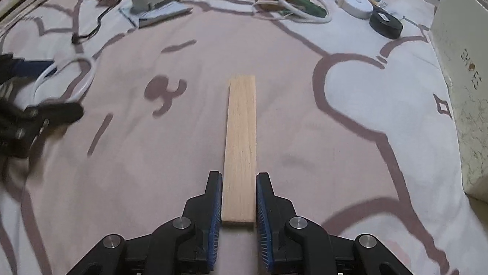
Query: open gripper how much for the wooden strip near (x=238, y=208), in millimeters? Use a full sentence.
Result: The physical width of the wooden strip near (x=238, y=208) comes out to 17 mm.
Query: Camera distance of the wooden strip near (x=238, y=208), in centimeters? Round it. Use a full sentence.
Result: The range from the camera to the wooden strip near (x=238, y=208) is 11 cm.
